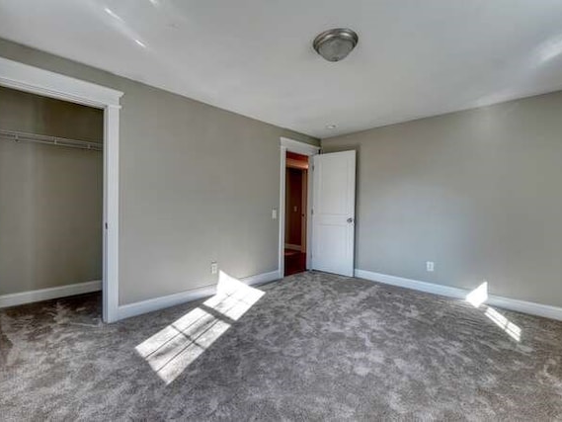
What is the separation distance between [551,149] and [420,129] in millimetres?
1354

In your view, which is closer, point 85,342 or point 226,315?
point 85,342

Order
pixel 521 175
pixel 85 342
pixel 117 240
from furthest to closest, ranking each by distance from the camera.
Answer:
1. pixel 521 175
2. pixel 117 240
3. pixel 85 342

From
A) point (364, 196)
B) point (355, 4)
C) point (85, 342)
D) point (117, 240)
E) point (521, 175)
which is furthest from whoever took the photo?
point (364, 196)

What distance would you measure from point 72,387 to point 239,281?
2204mm

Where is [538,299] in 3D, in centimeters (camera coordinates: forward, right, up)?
(303, 273, -94)

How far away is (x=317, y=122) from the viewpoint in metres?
4.00

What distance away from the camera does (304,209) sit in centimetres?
703

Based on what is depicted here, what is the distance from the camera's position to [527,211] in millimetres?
3089

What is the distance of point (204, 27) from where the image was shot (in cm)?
191

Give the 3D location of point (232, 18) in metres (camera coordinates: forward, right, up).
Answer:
(1.82, -0.32, 1.26)

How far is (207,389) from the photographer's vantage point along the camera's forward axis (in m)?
1.71

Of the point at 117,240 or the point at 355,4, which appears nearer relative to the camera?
the point at 355,4

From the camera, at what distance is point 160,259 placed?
296 centimetres

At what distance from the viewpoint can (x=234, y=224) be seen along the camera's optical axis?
12.1 ft

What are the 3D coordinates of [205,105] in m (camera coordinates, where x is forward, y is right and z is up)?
(3.33, -0.90, 1.26)

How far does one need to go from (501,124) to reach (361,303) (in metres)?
2.60

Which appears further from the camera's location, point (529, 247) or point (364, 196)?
point (364, 196)

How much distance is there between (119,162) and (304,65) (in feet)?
6.32

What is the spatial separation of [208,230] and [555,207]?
374 cm

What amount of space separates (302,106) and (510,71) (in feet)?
6.45

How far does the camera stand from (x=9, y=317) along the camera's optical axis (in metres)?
2.65

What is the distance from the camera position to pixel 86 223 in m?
3.52
